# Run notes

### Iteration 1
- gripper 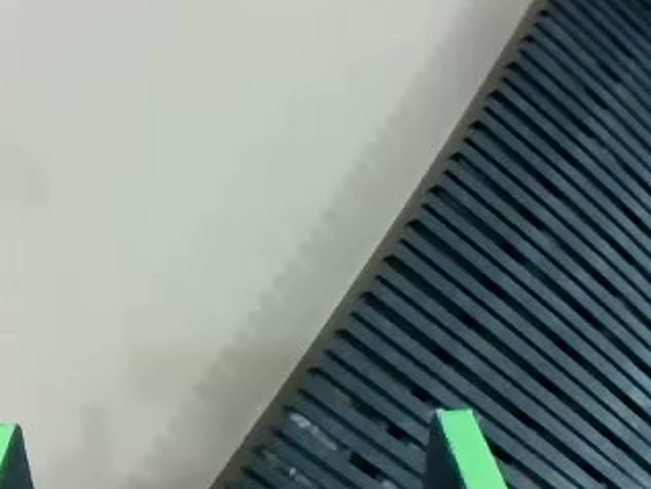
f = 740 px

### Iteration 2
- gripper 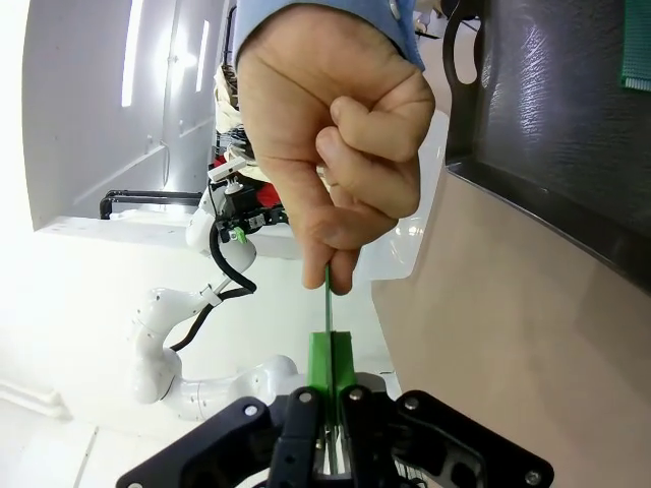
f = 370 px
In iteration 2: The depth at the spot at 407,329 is 62.5 cm.
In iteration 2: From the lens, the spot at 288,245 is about 200.5 cm away.

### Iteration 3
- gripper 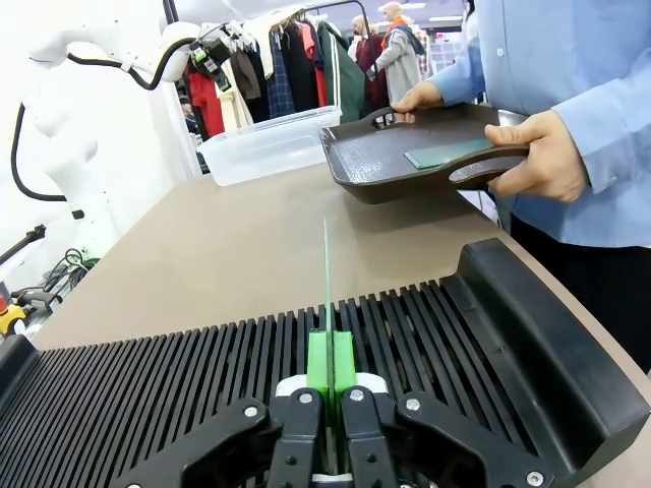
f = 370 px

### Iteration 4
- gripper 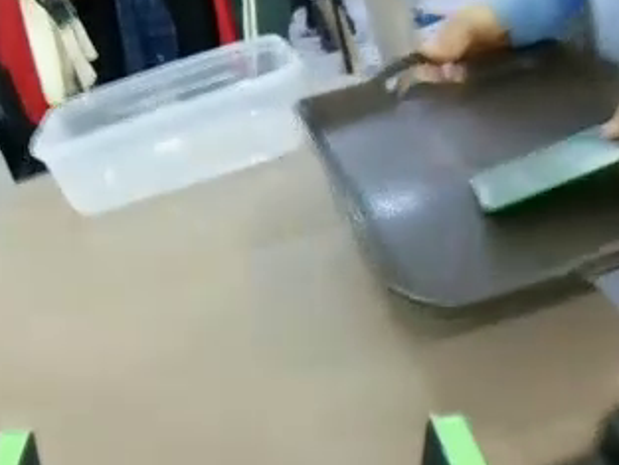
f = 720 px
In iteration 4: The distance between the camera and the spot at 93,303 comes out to 64.8 cm.
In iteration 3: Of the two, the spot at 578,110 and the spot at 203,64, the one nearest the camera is the spot at 578,110.
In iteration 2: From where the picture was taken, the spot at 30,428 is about 222.9 cm away.
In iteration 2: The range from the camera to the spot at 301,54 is 14.8 cm.
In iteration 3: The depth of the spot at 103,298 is 41.6 cm.
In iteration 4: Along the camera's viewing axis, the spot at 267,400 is 47.2 cm out.
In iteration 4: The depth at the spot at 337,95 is 71.5 cm.
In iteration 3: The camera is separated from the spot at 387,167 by 45.9 cm.
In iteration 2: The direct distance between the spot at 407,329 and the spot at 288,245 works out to 143.5 cm.
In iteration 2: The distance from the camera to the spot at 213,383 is 84.6 cm.
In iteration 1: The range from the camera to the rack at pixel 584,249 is 27.9 cm.
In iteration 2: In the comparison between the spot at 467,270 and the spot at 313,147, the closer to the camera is the spot at 313,147.
